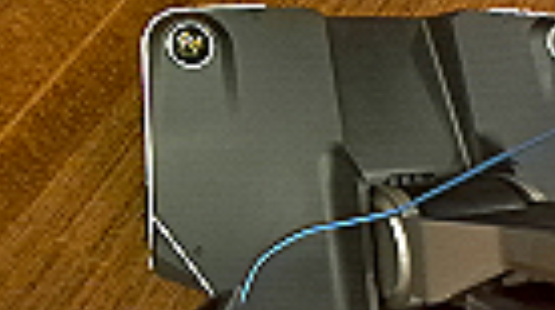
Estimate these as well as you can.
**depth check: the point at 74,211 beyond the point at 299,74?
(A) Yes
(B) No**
(A)

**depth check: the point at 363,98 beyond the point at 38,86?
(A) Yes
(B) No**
(B)

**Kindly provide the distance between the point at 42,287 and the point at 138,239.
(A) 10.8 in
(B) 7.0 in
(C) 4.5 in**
(B)

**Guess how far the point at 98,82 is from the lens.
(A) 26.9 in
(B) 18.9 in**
(A)

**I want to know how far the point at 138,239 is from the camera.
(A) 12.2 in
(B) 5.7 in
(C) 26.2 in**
(C)

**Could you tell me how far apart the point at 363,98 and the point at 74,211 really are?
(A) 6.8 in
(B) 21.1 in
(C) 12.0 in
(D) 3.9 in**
(B)

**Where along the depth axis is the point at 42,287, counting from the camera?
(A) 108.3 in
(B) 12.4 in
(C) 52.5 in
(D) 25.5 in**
(D)

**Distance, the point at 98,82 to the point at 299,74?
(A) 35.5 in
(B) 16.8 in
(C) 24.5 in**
(B)

